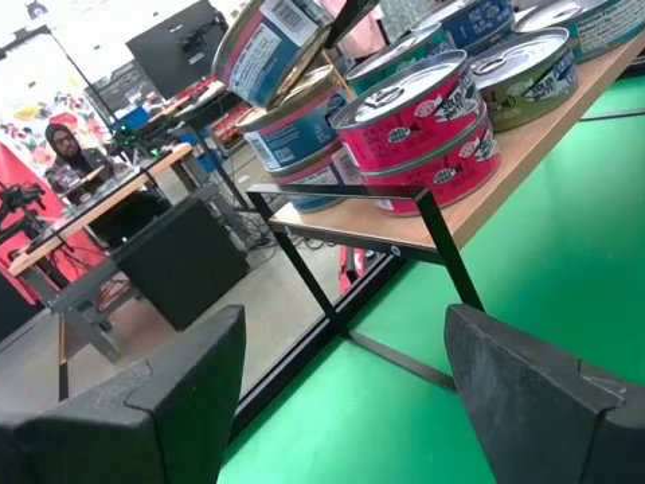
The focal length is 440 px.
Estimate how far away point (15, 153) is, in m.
3.95
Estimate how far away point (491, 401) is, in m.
0.08
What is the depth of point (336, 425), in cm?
35.7
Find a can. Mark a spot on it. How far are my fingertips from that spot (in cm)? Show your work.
Where the fingertips would meet: at (348, 322), depth ≈ 11.0 cm
Can: at (418, 108), depth ≈ 22.1 cm
Forward = object depth - fingertip depth = 22.1 - 11.0 = 11.1 cm
Right of the fingertips ≈ 4.6 cm
Down from the fingertips ≈ -8.9 cm
Straight-line distance = √(forward² + right² + down²) = √(11.1² + 4.6² + (-8.9)²) = 15.0 cm
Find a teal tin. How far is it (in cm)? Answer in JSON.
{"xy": [425, 42], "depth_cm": 31.9}
